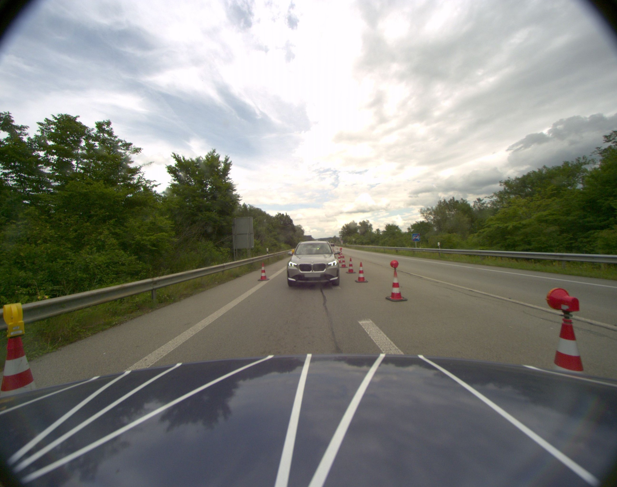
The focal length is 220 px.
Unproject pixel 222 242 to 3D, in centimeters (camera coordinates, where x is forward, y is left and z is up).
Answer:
(1752, 705, 24)

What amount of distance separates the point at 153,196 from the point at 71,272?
18.7ft

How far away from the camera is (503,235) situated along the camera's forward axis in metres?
16.0

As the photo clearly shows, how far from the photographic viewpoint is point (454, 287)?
24.5ft

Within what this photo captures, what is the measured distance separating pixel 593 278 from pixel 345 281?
344 inches

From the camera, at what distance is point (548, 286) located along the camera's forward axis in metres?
7.06

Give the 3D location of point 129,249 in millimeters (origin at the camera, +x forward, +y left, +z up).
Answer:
(7881, 6547, -143)

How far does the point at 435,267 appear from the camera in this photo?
12.5 metres

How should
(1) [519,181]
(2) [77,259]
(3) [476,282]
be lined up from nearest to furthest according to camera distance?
(2) [77,259] < (3) [476,282] < (1) [519,181]

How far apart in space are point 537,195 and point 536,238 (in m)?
7.38

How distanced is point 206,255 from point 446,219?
159 ft

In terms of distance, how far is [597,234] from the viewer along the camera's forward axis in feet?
39.9

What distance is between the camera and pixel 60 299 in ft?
17.2

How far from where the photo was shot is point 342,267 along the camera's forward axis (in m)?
12.8

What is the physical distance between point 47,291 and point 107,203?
3833mm

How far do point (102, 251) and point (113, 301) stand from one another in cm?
356

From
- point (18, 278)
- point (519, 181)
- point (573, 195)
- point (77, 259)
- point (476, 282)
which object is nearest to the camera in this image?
point (18, 278)

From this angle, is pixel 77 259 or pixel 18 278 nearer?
pixel 18 278

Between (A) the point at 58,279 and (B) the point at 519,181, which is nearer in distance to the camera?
(A) the point at 58,279

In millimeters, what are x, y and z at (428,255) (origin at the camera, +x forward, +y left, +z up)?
(20961, -11509, -955)

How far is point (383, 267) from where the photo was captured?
13670 mm

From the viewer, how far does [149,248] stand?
814 cm

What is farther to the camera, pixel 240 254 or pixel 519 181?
pixel 519 181
